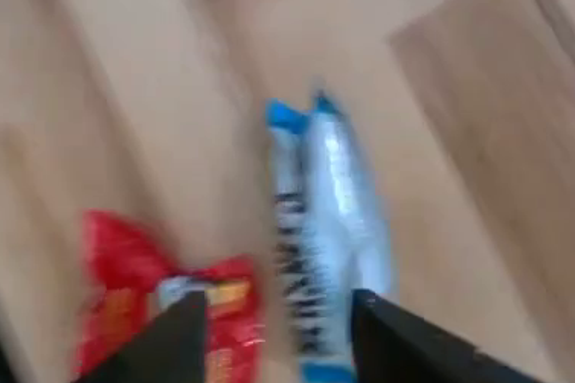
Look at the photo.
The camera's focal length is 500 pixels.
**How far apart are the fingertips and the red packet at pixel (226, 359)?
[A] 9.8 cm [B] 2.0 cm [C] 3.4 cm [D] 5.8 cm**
[D] 5.8 cm

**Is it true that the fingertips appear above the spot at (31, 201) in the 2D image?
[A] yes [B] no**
[B] no

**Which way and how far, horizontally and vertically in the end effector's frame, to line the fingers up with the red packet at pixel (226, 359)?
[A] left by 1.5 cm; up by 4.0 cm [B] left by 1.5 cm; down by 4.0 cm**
[B] left by 1.5 cm; down by 4.0 cm

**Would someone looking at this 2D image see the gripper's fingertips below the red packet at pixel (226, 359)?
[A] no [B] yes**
[A] no

